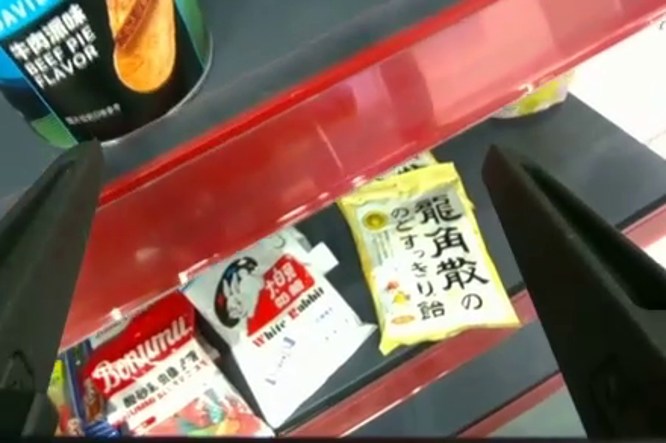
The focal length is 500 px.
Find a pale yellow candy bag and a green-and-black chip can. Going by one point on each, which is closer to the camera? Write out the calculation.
Pale yellow candy bag: pixel (427, 271), depth ≈ 51.3 cm
Green-and-black chip can: pixel (64, 5), depth ≈ 11.3 cm
Compare the depths: 11.3 < 51.3
Closer to the camera: green-and-black chip can
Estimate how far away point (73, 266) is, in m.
0.106
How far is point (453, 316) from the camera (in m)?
0.486
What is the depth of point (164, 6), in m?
0.131
